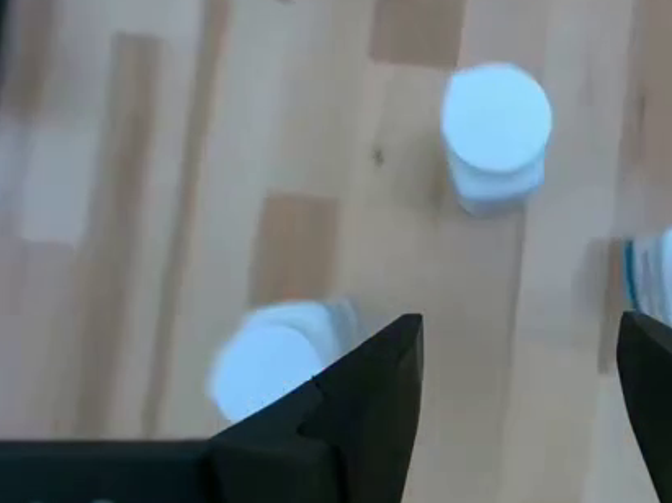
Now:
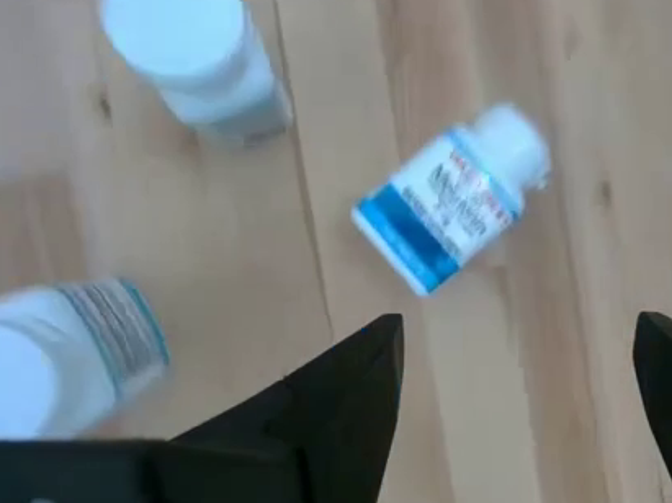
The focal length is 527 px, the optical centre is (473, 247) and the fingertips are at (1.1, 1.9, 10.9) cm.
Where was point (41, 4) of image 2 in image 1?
[362, 71]
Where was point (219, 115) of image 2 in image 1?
[489, 196]
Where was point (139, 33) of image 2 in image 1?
[467, 127]
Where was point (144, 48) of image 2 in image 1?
[467, 139]
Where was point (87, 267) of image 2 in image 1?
[328, 280]
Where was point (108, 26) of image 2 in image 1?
[445, 115]
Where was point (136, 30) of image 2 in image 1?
[466, 124]
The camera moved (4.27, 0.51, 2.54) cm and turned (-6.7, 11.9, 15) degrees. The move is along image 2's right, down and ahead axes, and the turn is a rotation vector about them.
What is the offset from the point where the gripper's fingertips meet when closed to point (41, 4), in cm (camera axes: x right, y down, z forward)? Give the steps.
Same point in image 1: (362, 71)
Lens distortion: small
Without the rotation = (362, 71) rotated by (6.7, -11.9, -15) degrees = (176, 38)
Parallax in x = 176 − 41 = 135 px
Pixels from centre = 176 − 473 = -297 px
Depth = (focal length × move right − pixels from centre × move ahead) / parallax = (527 × 4.27 − (-297) × 2.54) / 135 = (2250.29 − (-754.38)) / 135 = 3004.67 / 135 = 22.3 cm
Right of the camera ≈ -18.6 cm
Down from the camera ≈ -10.4 cm
Offset = (right, down, depth) − fingertips = (-18.6, -10.4, 22.3) − (1.1, 1.9, 10.9) = (-19.7, -12.3, 11.4) cm
If I closed now, would that point be between the fingertips? no
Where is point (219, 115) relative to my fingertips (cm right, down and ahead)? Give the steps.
Same point in image 1: (489, 196)
Lens distortion: small
Without the rotation = (489, 196) rotated by (6.7, -11.9, -15) degrees = (356, 144)
Parallax in x = 356 − 219 = 137 px
Pixels from centre = 356 − 473 = -117 px
Depth = (focal length × move right − pixels from centre × move ahead) / parallax = (527 × 4.27 − (-117) × 2.54) / 137 = (2250.29 − (-297.18)) / 137 = 2547.47 / 137 = 18.6 cm
Right of the camera = (x − centre x) × depth / focal length = (219 − 473) × 18.6 / 527 = -9.0 cm
Down from the camera = (y − centre y) × depth / focal length = (115 − 247) × 18.6 / 527 = -4.7 cm
Offset = (right, down, depth) − fingertips = (-9.0, -4.7, 18.6) − (1.1, 1.9, 10.9) = (-10.1, -6.6, 7.7) cm
If I closed now, would that point be between the fingertips? no
